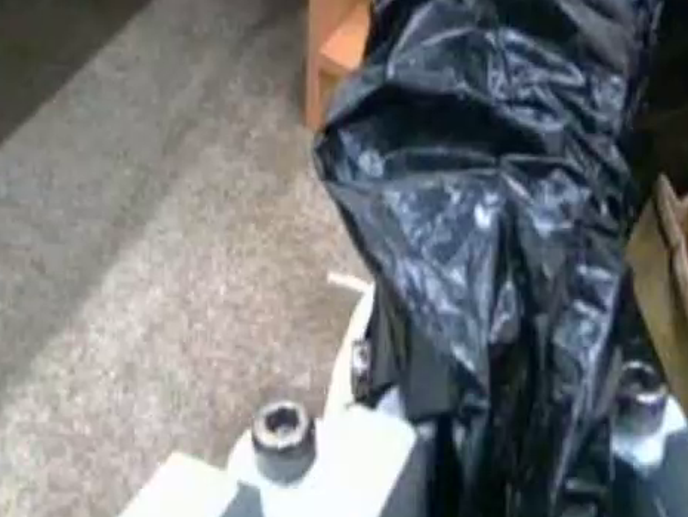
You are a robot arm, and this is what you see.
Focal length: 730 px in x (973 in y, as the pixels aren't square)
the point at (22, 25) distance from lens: 77.8 cm
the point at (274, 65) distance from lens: 76.6 cm
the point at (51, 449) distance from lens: 51.3 cm
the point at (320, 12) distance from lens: 64.2 cm
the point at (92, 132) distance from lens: 69.3 cm
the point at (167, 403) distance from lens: 53.5 cm
